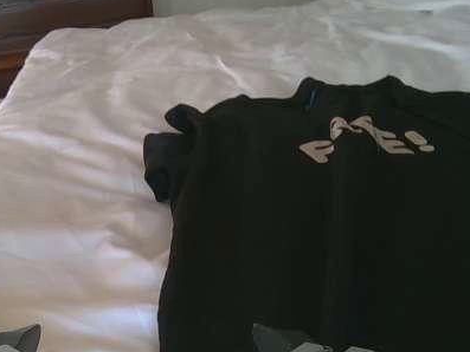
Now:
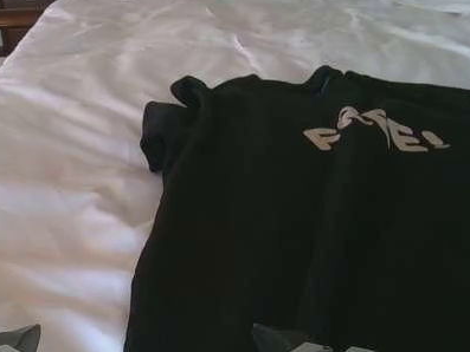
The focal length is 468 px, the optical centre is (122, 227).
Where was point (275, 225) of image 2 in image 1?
[285, 242]
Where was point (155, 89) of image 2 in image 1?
[150, 119]
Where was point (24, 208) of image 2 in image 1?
[42, 253]
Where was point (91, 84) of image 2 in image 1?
[87, 121]
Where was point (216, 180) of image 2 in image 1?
[222, 204]
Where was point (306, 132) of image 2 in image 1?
[301, 147]
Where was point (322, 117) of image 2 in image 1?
[316, 129]
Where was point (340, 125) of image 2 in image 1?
[333, 136]
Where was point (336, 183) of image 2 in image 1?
[338, 195]
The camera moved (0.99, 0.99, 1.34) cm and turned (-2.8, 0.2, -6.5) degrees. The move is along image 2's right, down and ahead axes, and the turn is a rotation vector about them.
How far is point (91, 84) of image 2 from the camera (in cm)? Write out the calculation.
Same point in image 1: (87, 121)
Lens distortion: small
With the camera's turn undone = (87, 121) rotated by (2.8, -0.2, 6.5) degrees = (99, 93)
Shift in y = 93 - 84 = 9 px, too small to triangulate
Estimated depth: about 66.9 cm
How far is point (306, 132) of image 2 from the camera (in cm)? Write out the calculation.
Same point in image 1: (301, 147)
Lens distortion: small
With the camera's turn undone = (301, 147) rotated by (2.8, -0.2, 6.5) degrees = (310, 144)
Shift in y = 144 - 132 = 12 px
Pixels from centre = 144 - 227 = -83 px
Depth = (focal length * move down - pixels from centre * move ahead) / shift = (468 * 0.99 - (-83) * 1.34) / 12 = (463.32 - (-111.22)) / 12 = 574.54 / 12 = 47.9 cm
